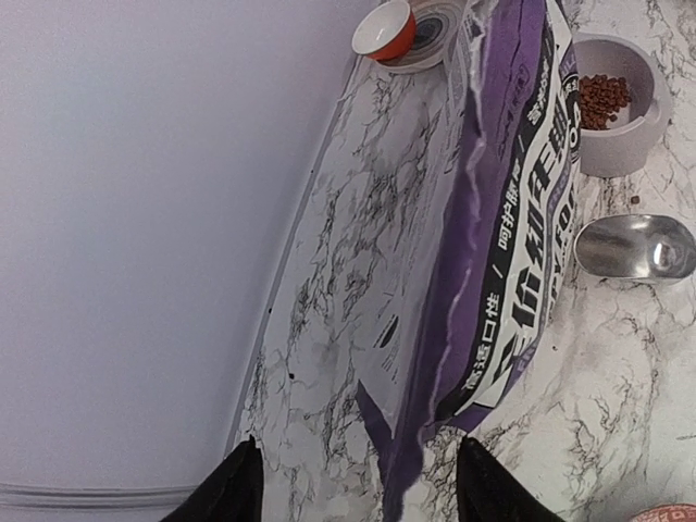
Lining up the fingers on the metal scoop means moving them 23.9 centimetres to the right and 0.2 centimetres up.
Lining up the fingers on the grey feeder at [612, 152] means moving them 23.7 centimetres to the right and 7.2 centimetres up.
Projected onto the approach axis, the distance from the fingertips to the metal scoop comes to 16.6 centimetres.
From where the picture was taken, the grey feeder at [612, 152] is about 27.1 centimetres away.
